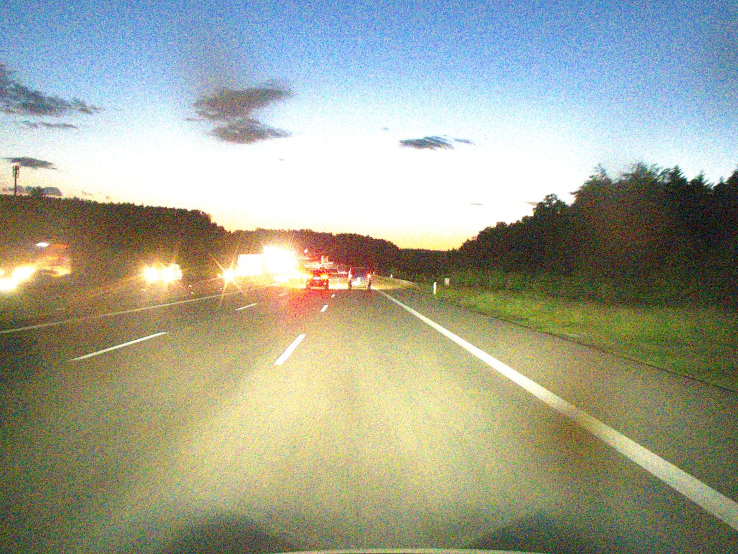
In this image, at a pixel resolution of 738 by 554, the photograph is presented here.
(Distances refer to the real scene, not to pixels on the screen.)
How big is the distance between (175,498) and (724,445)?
16.7 feet

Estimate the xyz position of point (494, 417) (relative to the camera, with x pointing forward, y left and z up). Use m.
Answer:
(8.31, -1.40, -1.49)

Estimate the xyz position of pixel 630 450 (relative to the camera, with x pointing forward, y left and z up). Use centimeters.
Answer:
(685, -241, -153)

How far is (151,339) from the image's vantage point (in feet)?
56.4

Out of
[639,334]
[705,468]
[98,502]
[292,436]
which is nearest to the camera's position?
[98,502]

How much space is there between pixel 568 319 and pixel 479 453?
20663mm

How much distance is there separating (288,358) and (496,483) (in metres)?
8.64

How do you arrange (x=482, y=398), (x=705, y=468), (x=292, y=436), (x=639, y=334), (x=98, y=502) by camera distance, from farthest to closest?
(x=639, y=334) → (x=482, y=398) → (x=292, y=436) → (x=705, y=468) → (x=98, y=502)

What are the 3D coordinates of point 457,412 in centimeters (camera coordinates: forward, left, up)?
(864, -103, -150)

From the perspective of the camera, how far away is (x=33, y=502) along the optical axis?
5081mm

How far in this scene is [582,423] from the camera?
810cm

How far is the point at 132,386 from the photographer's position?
10156 millimetres

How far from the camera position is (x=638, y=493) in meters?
5.46

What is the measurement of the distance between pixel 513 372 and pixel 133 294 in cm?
2570

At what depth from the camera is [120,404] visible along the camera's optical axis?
874 cm

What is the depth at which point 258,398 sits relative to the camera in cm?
932

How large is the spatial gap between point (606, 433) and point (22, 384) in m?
7.52

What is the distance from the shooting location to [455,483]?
18.3 feet

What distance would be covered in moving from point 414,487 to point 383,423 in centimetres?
238

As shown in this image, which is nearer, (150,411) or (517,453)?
(517,453)

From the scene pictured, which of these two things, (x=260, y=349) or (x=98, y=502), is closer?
(x=98, y=502)

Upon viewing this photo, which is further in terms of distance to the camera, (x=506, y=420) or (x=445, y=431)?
(x=506, y=420)

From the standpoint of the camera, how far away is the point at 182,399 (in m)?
9.18
